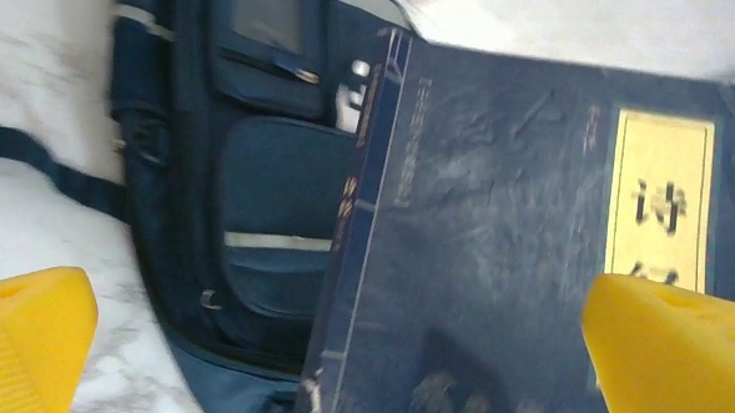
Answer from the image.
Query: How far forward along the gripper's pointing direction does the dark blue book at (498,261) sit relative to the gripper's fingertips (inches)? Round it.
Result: 2
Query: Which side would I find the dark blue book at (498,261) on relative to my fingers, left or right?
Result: right
